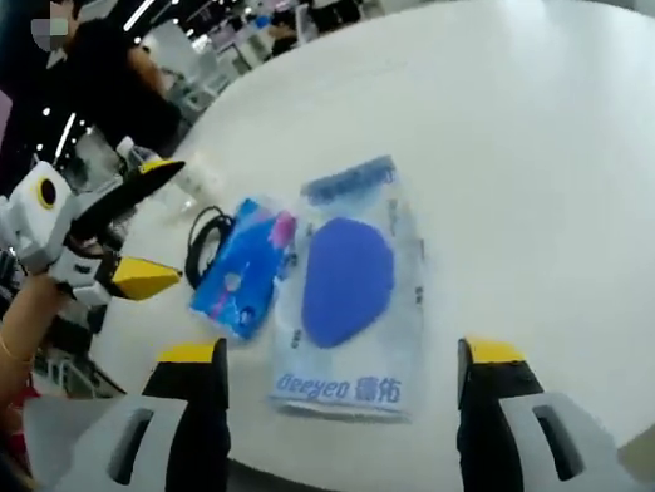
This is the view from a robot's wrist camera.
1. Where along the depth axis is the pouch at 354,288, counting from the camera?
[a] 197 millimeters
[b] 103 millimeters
[a]
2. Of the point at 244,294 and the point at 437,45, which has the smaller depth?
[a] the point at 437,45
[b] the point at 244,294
[b]
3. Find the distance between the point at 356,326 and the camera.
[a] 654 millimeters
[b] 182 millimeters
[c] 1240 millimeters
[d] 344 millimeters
[b]
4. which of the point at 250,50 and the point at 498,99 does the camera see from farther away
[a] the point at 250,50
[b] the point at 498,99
[a]
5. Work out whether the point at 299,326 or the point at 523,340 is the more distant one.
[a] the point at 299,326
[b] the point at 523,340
[a]
